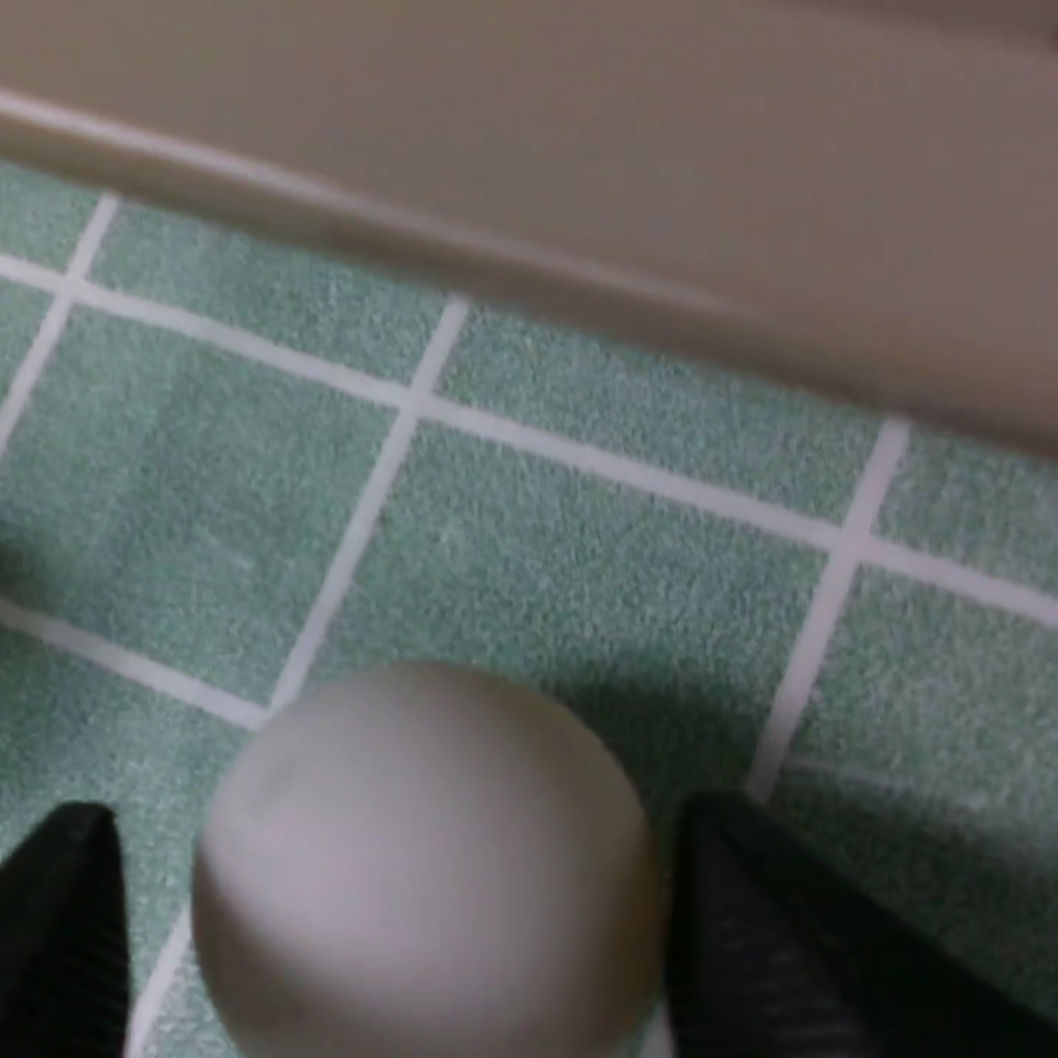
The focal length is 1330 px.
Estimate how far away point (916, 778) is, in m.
0.129
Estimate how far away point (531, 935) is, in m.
0.098
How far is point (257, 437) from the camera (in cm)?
15.8
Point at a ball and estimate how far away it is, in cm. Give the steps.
Pixel: (426, 861)
Opposite edges: (197, 860), (656, 860)
Size in pixels = 656 - 197 = 459 px
True size ≈ 3.7 cm
Depth = focal length × true size / size in pixels = 1330 × 3.7 / 459 = 10.7 cm
